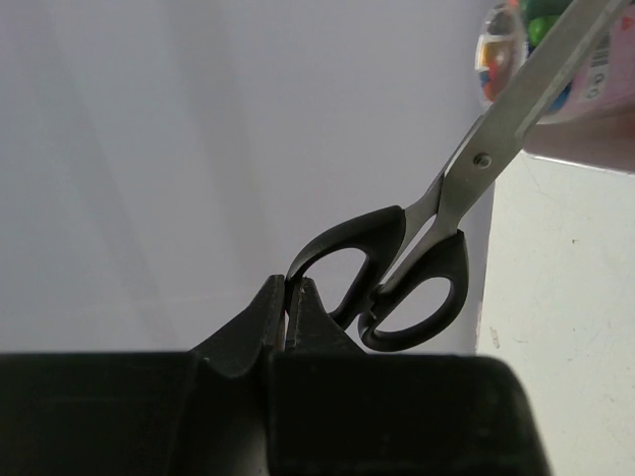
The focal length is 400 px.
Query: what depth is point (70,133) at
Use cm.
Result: 49.9
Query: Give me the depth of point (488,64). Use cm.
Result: 15.2
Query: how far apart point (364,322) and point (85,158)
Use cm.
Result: 50.5
